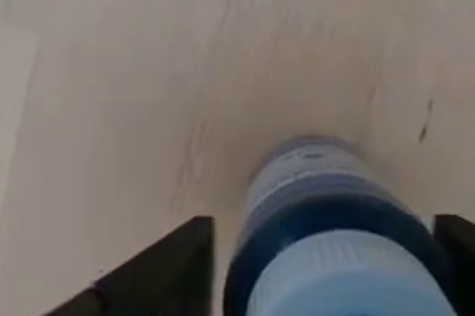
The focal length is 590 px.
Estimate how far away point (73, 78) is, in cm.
15.9
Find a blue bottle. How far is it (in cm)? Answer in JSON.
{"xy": [336, 298], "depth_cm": 6.8}
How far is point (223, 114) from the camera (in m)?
0.16
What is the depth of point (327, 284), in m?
0.07
